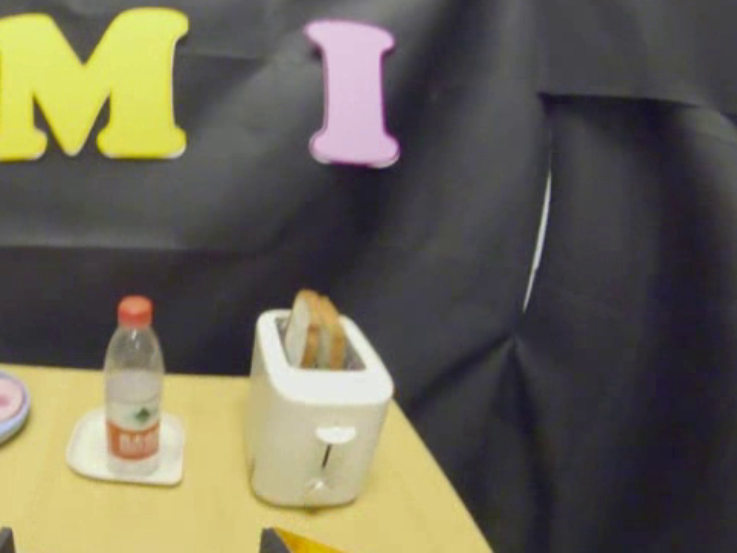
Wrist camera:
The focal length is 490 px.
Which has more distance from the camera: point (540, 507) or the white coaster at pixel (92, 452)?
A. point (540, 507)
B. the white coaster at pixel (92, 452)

A. point (540, 507)

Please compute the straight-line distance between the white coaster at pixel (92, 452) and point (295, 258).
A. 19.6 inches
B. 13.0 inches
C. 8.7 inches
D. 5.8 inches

A. 19.6 inches

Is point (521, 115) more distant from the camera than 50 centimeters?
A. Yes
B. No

A. Yes

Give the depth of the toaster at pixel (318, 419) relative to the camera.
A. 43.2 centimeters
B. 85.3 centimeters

A. 43.2 centimeters

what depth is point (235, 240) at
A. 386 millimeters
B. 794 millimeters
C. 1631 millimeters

B. 794 millimeters

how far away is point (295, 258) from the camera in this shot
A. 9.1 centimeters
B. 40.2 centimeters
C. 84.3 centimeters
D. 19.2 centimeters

C. 84.3 centimeters

